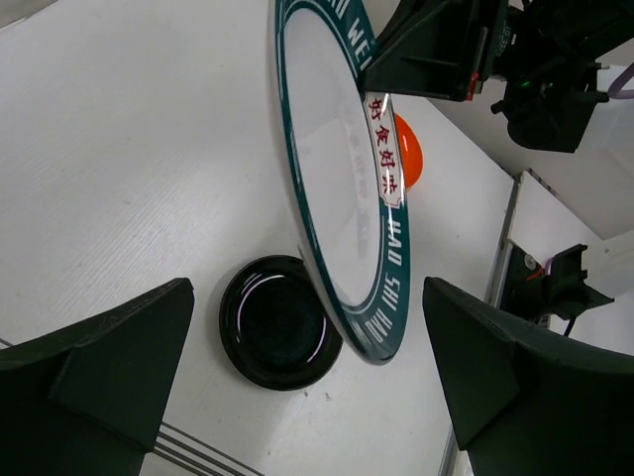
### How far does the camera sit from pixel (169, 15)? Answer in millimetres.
Roughly 507 millimetres.

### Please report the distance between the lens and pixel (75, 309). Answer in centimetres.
Roughly 35.5 centimetres.

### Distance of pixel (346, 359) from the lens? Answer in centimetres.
Roughly 46.9 centimetres.

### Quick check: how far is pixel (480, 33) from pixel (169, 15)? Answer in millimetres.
Roughly 424 millimetres.

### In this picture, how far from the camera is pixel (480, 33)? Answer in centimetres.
Roughly 26.2 centimetres.

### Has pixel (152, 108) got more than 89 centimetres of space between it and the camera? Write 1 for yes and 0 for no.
0

